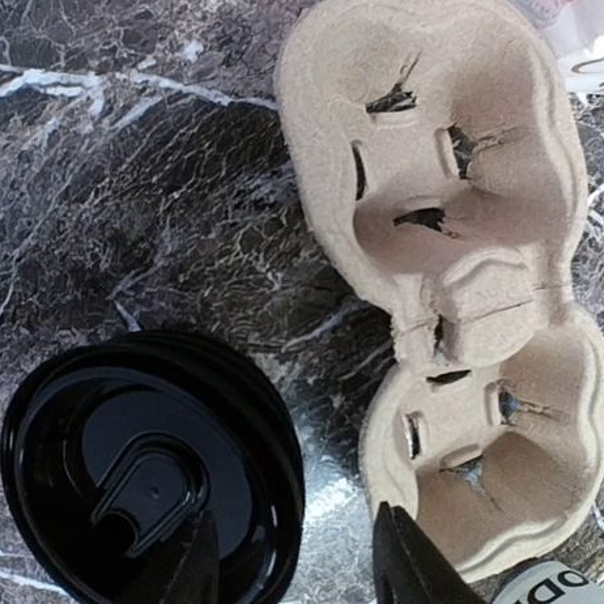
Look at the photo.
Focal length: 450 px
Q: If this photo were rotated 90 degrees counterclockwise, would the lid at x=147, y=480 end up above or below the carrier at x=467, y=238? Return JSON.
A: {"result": "below"}
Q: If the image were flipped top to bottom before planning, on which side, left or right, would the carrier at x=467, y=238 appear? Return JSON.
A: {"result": "right"}
